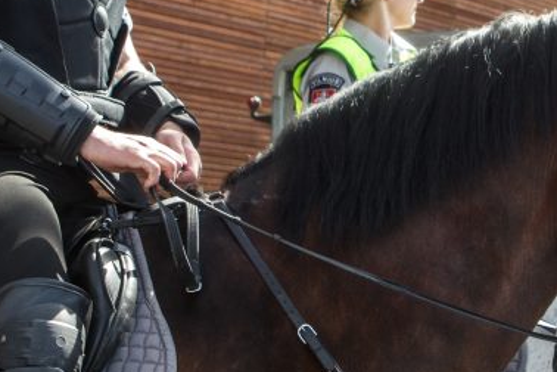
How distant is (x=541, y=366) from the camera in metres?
3.02

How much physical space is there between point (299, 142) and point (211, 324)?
14.8 inches

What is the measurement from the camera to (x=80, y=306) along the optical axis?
1841 mm

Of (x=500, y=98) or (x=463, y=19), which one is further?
(x=463, y=19)

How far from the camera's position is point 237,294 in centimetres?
201

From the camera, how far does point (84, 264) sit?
1.97 m

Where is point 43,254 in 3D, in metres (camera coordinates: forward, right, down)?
(1.88, -0.38, 0.11)

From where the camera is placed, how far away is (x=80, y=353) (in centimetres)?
181

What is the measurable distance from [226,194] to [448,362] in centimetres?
54

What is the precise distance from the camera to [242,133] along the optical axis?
7366mm

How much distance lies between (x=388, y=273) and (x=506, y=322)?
227 mm

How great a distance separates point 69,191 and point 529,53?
0.88m

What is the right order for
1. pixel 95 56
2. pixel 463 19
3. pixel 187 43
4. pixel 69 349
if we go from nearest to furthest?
pixel 69 349
pixel 95 56
pixel 187 43
pixel 463 19

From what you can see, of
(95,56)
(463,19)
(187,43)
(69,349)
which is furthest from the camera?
(463,19)

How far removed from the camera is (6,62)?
6.07ft

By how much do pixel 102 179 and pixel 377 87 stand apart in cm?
53

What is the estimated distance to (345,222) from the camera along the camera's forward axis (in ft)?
6.63

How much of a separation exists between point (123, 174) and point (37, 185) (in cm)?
29

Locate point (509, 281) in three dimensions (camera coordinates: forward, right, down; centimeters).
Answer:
(196, 41, 17)

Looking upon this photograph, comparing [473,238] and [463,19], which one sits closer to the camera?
[473,238]

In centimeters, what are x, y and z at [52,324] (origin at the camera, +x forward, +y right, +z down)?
(177, -34, 21)

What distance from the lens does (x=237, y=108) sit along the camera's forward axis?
24.0 ft
